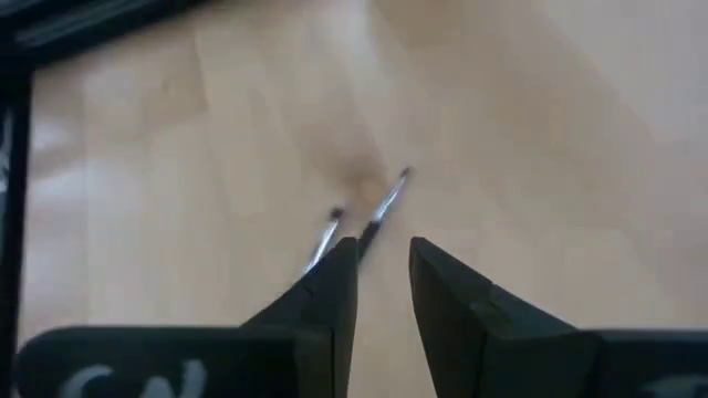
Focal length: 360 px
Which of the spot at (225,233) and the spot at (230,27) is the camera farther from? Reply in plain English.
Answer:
It would be the spot at (230,27).
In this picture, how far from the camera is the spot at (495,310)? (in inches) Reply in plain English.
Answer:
Depth: 2.5 in.
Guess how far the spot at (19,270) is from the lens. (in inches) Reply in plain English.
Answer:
I'd estimate 8.6 in.
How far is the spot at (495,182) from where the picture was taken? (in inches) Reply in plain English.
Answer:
7.7 in or so.
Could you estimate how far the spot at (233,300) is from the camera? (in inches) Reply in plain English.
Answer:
Its depth is about 7.6 in.
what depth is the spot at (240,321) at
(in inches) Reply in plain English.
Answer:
The spot at (240,321) sits about 7.4 in away.
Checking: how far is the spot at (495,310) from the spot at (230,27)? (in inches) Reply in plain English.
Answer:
Around 11.3 in, point to point.
